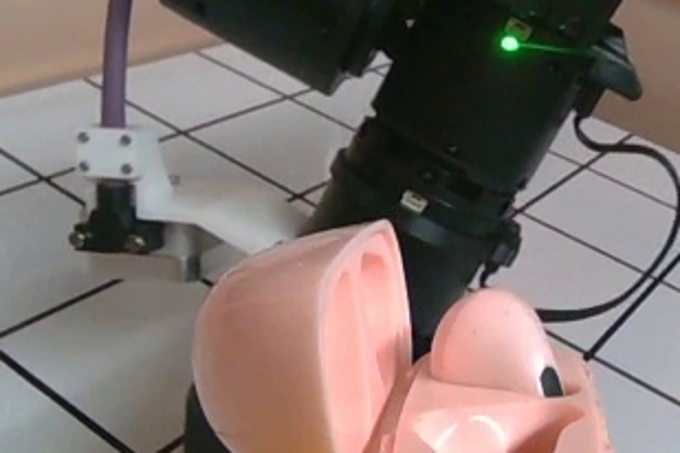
Prompt: Would pulling the salmon-pink rounded plastic charging case at <485, 447> to the left bring it closer to the centre of the photo?
Options: no | yes
Response: yes

Prompt: Sweeping your eyes across from the right edge, would the salmon-pink rounded plastic charging case at <485, 447> be seen before or after the midpoint?
Options: before | after
Response: before

